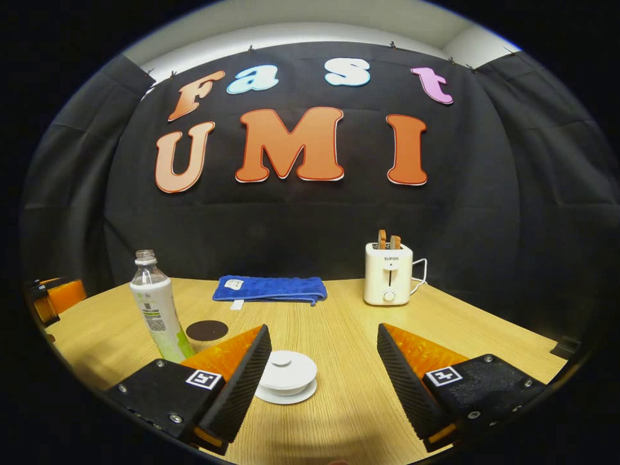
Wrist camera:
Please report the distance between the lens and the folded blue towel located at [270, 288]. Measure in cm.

60 cm

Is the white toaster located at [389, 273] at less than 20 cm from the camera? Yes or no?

no

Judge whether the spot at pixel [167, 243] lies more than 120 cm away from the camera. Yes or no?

no

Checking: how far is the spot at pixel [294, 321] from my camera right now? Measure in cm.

43 cm

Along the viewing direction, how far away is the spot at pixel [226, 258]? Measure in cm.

71 cm

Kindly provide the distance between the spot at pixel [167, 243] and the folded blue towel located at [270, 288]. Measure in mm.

486 mm

